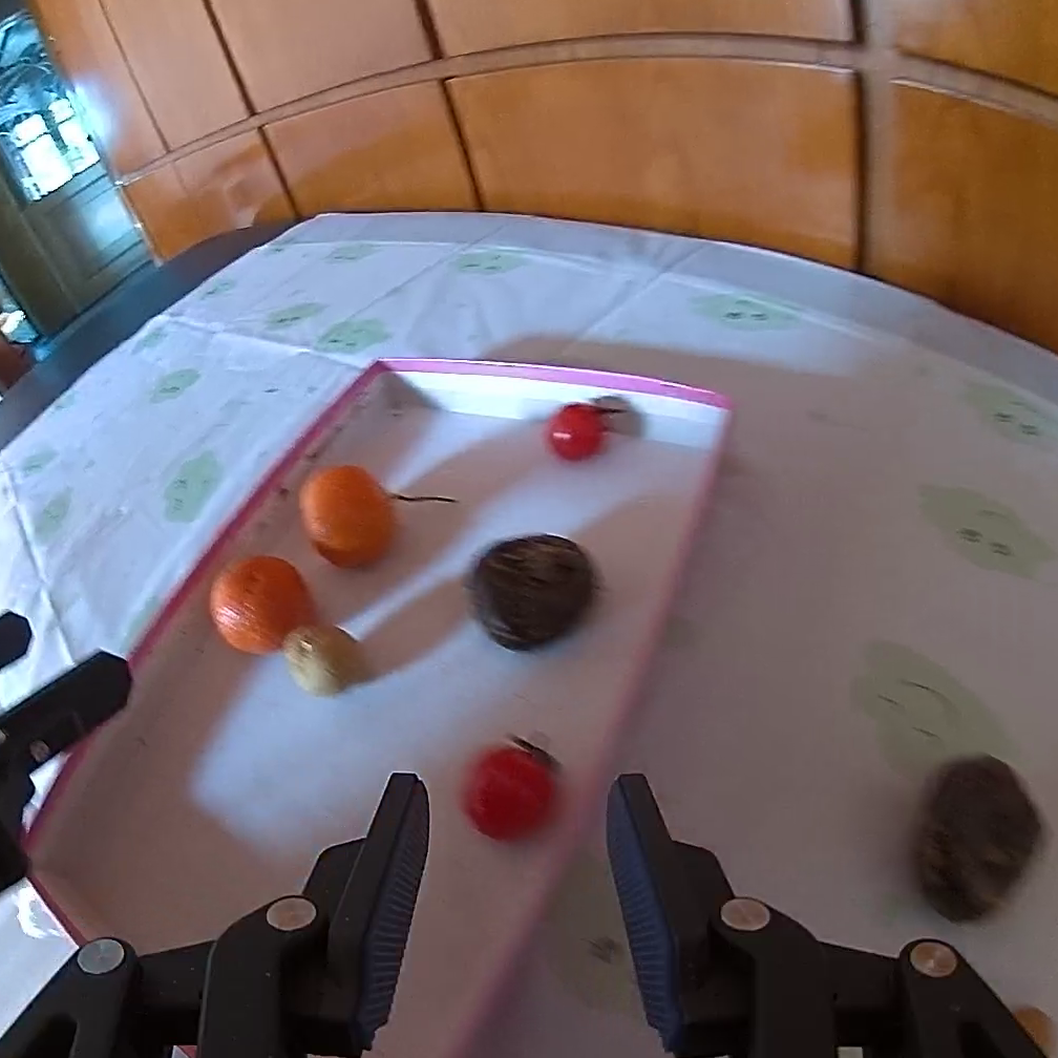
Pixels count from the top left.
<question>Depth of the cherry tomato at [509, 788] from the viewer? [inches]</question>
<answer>Approximately 7.0 in</answer>
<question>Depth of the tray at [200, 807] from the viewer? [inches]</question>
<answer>Approximately 8.5 in</answer>
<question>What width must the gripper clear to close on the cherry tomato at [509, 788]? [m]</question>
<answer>Approximately 0.025 m</answer>
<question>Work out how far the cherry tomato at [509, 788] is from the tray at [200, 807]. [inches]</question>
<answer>Approximately 5.0 in</answer>
